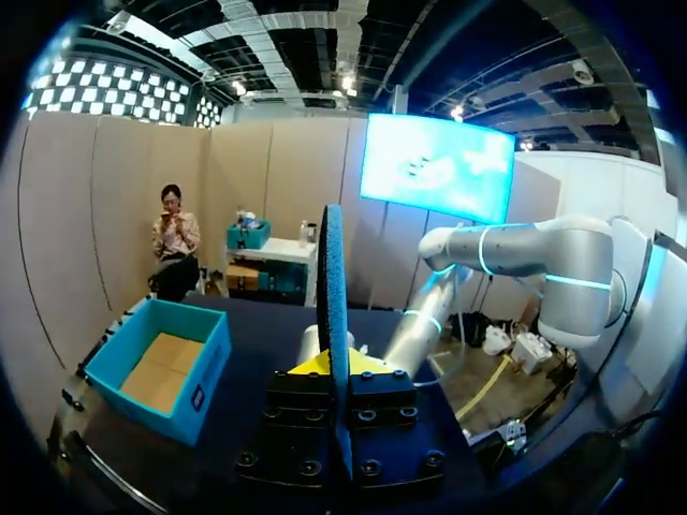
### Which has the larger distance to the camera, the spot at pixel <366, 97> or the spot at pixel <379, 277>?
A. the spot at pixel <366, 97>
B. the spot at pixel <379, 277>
A

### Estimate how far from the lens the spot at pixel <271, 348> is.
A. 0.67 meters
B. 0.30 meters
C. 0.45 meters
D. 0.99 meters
A

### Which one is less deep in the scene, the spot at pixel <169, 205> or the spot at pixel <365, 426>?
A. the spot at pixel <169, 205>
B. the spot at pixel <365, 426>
B

